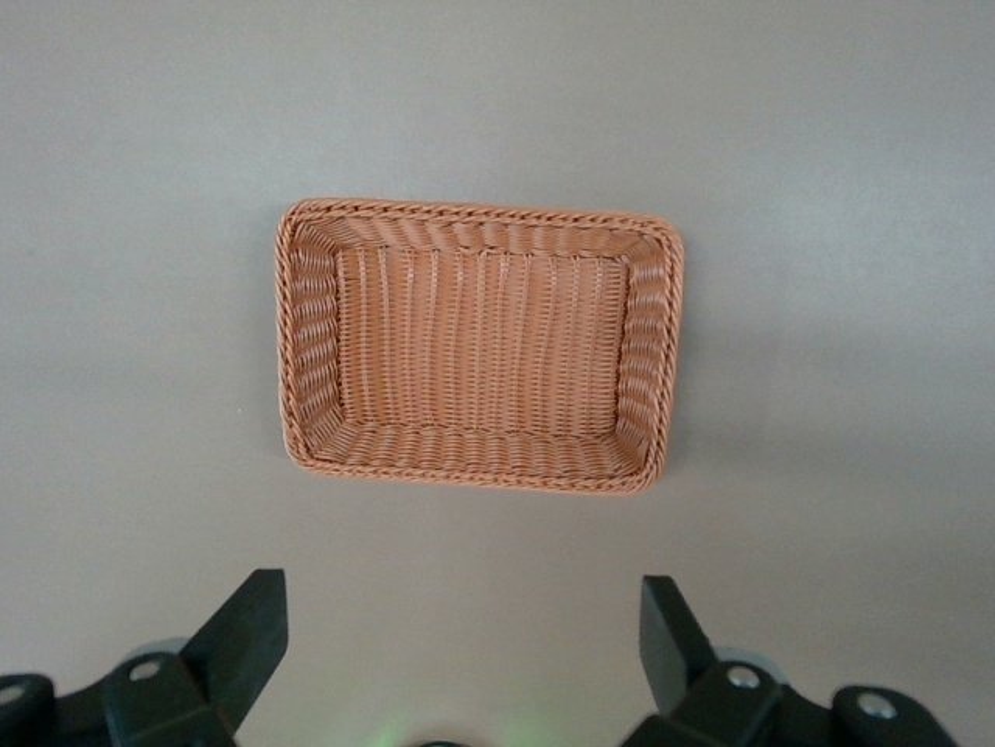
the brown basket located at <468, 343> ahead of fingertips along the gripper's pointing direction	43 centimetres
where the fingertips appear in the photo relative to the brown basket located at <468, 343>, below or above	below
